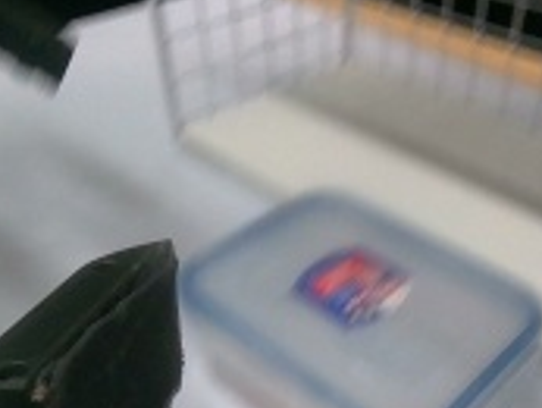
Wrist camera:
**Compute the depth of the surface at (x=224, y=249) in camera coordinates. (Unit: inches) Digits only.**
10.9

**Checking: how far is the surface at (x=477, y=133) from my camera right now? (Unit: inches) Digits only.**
16.2

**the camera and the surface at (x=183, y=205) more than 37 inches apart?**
no

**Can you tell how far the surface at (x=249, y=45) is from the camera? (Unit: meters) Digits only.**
0.580

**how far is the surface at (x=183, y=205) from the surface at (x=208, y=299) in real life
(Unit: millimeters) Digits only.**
145

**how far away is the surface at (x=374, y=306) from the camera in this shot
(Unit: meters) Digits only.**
0.240

